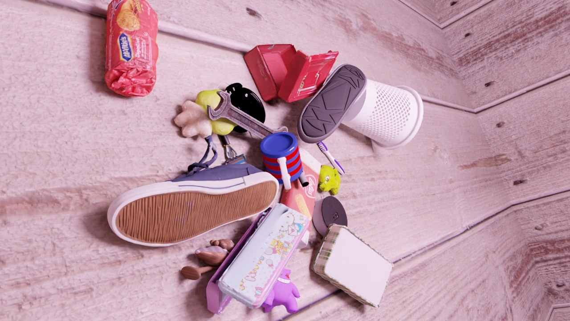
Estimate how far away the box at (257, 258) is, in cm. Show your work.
Endpoints: (283, 204), (218, 313)
Physical size ≈ 21.3 cm
Size in the image = √((283 - 218)² + (313 - 204)²) = 127 px
Focal length ≈ 410 px
Distance = focal length · physical size / size in the image = 410 · 21.3 / 127 = 68.8 cm
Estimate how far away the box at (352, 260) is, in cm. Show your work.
Endpoints: (321, 244), (386, 286)
Physical size ≈ 17.2 cm
Size in the image = √((386 - 321)² + (286 - 244)²) = 77 px
Distance = focal length · physical size / size in the image = 410 · 17.2 / 77 = 91.6 cm
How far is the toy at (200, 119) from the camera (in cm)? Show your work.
Endpoints: (175, 123), (235, 124)
Physical size ≈ 11.1 cm
Size in the image = √((235 - 175)² + (124 - 123)²) = 60 px
Distance = focal length · physical size / size in the image = 410 · 11.1 / 60 = 75.8 cm
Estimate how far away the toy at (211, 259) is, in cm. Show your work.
Endpoints: (182, 275), (232, 241)
Physical size ≈ 9.8 cm
Size in the image = √((232 - 182)² + (275 - 241)²) = 60 px
Distance = focal length · physical size / size in the image = 410 · 9.8 / 60 = 67.0 cm
